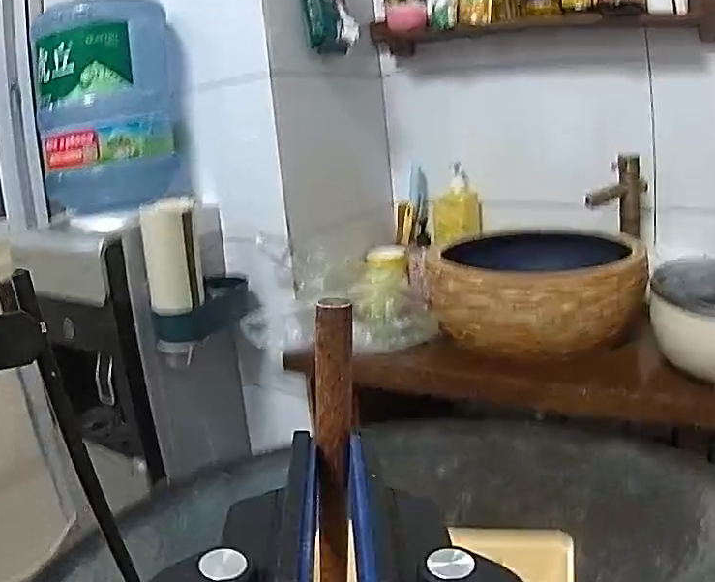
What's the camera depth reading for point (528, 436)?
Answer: 701mm, roughly.
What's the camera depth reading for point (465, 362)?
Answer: 925mm, roughly.
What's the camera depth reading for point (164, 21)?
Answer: 994mm, roughly.
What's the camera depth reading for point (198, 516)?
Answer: 594mm, roughly.
